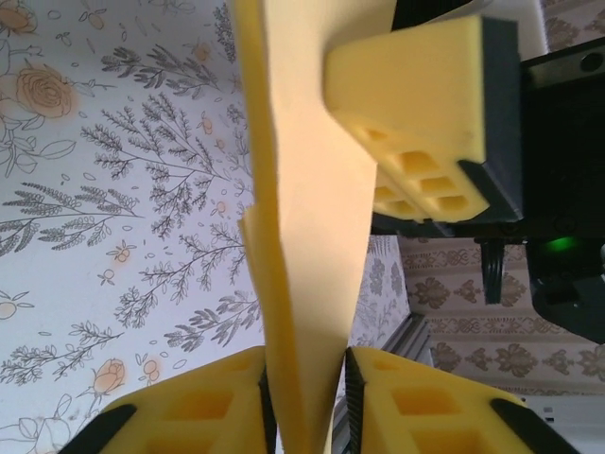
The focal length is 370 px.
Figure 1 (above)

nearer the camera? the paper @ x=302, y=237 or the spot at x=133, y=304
paper @ x=302, y=237

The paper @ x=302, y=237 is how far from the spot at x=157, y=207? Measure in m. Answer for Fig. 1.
0.204

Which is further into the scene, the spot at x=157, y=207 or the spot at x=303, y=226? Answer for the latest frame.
spot at x=157, y=207

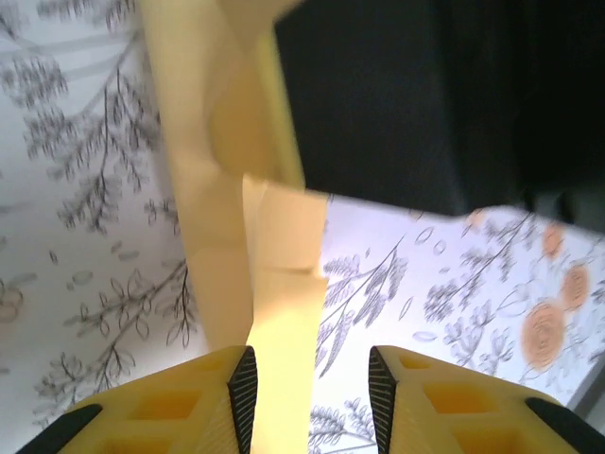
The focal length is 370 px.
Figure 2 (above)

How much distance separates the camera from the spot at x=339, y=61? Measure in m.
0.072

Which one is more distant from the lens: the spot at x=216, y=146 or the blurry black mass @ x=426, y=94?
spot at x=216, y=146

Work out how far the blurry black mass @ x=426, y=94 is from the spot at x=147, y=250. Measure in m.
0.094

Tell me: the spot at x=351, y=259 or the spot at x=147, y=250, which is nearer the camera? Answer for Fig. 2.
spot at x=147, y=250

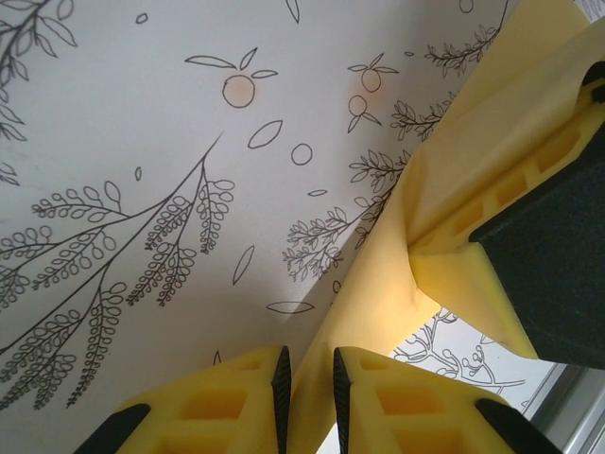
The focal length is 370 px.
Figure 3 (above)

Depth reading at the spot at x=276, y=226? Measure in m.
0.098

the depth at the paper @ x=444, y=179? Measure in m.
0.103

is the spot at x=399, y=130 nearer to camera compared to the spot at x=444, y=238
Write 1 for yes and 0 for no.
0

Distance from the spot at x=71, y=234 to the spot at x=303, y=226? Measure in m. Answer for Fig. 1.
0.180

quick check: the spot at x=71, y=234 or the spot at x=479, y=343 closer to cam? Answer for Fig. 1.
spot at x=71, y=234

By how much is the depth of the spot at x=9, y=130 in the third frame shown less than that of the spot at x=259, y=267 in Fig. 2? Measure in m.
0.061

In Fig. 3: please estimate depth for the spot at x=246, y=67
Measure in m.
0.092

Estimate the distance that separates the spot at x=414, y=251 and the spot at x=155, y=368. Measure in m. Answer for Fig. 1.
0.612

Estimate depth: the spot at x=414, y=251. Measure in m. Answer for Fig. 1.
0.753

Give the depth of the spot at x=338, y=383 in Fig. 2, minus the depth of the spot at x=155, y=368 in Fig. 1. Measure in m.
-0.082

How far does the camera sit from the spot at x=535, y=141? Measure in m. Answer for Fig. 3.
0.087

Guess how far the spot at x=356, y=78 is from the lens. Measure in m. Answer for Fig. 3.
0.105

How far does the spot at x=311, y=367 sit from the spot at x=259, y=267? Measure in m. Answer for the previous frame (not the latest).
0.046

